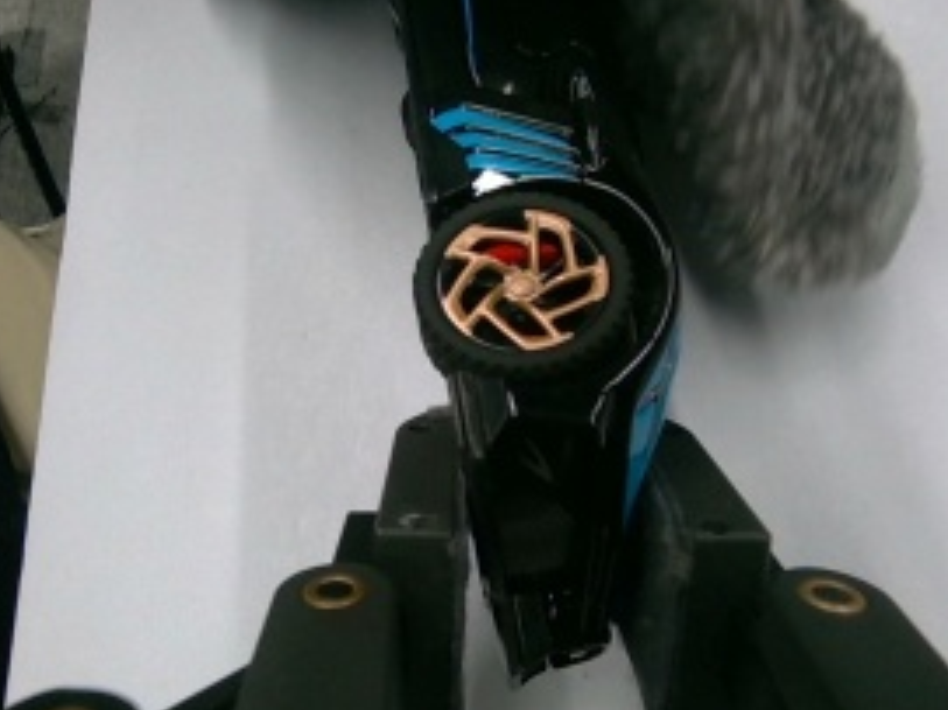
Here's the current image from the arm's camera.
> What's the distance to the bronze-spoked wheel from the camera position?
7.2 cm.
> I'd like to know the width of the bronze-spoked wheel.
2.0 cm.
